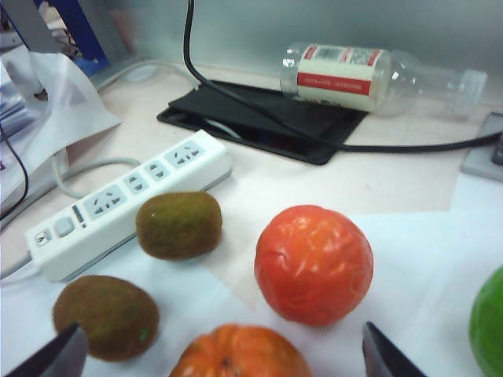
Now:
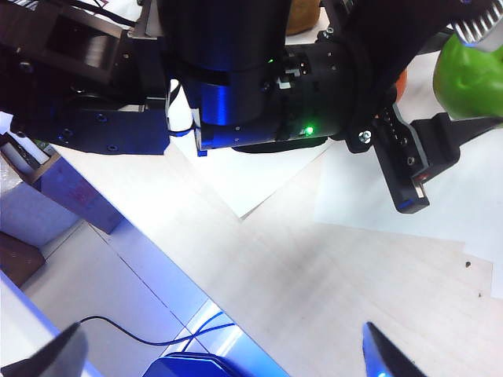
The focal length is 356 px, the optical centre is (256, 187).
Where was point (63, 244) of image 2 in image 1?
out of view
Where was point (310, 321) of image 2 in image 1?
out of view
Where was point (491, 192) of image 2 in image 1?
out of view
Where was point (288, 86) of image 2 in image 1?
out of view
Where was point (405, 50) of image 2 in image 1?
moved
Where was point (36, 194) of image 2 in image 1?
out of view
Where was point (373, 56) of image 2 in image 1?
out of view
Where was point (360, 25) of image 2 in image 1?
out of view
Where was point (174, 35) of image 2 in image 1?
out of view
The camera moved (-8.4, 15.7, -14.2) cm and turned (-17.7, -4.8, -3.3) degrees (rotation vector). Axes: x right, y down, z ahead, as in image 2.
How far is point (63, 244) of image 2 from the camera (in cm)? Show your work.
Same point in image 1: out of view, so can't triangulate
Estimated depth ≈ 138.1 cm
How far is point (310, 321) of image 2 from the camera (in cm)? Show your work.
Same point in image 1: out of view, so can't triangulate
Estimated depth ≈ 28.4 cm
